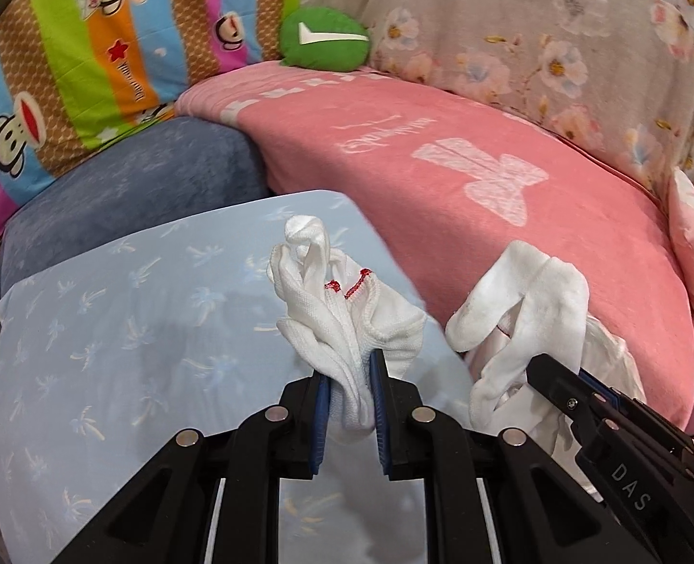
What's the depth of the spot at pixel x=335, y=122 in this frame (cm)? Number only.
51.6
What depth would a depth sensor at the camera report for the spot at pixel x=217, y=223 (cm)? Number only.
37.9
What depth does the camera see the spot at pixel x=283, y=430 at (cm)? Number only.
7.3
Guess how far the spot at pixel x=408, y=242 is from the lens. Use cm. Number only.
44.8
Which is nearer in depth, the spot at pixel x=143, y=293 or the spot at pixel x=384, y=113?
spot at pixel x=143, y=293
Checking: how far is the spot at pixel x=106, y=217 from my camera right now (cm)? Number only.
42.4
